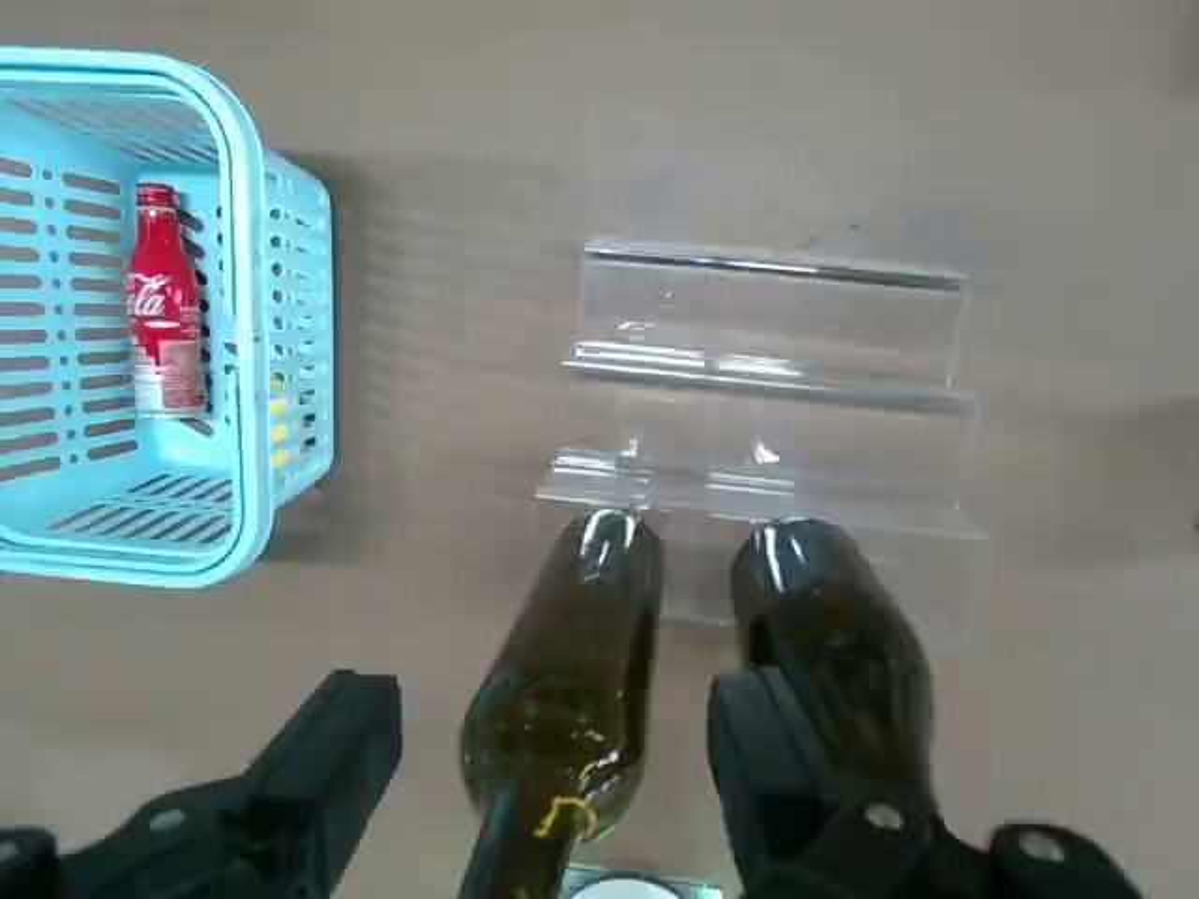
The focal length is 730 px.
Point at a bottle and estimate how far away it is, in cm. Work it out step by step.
Pixel: (555, 716)
Endpoints: (475, 697), (646, 715)
Size in the image = sqrt((646 - 475)^2 + (715 - 697)^2) = 172 px
Real size: about 6.7 cm
Distance from the camera = focal length * real size / size in the image = 730 * 6.7 / 172 = 28.4 cm
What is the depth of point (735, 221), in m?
0.563
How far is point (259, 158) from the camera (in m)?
0.426
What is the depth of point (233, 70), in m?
0.575
